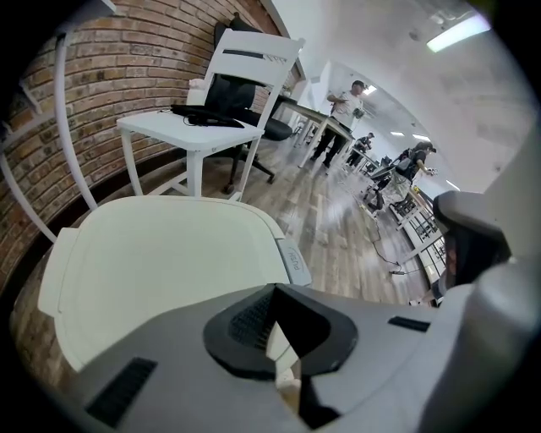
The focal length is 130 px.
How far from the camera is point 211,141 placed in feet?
0.719

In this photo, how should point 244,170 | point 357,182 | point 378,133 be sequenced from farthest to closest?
point 378,133 > point 357,182 > point 244,170

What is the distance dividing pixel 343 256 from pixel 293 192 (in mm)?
655

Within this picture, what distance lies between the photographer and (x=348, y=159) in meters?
4.256

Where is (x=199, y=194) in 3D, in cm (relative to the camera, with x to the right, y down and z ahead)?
(-18.2, -6.4, 29.2)

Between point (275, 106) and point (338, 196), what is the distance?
1.252 meters

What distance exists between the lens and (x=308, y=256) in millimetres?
684

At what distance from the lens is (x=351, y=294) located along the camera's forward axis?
614mm

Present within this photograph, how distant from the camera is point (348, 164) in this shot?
4.348 metres

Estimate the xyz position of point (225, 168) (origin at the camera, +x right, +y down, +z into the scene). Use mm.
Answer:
(-360, -402, 923)

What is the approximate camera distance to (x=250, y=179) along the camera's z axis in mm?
967

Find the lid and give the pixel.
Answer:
[169, 263]

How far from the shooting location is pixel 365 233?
1178mm

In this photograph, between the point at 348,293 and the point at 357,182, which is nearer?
the point at 348,293

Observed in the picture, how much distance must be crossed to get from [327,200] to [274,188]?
63.3 centimetres

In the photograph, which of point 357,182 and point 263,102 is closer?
point 263,102

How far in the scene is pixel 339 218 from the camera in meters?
1.136

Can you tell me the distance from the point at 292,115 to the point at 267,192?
2385 millimetres
